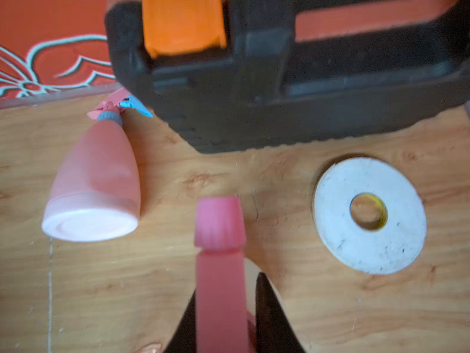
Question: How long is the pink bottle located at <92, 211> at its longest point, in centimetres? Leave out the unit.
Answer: 17.3

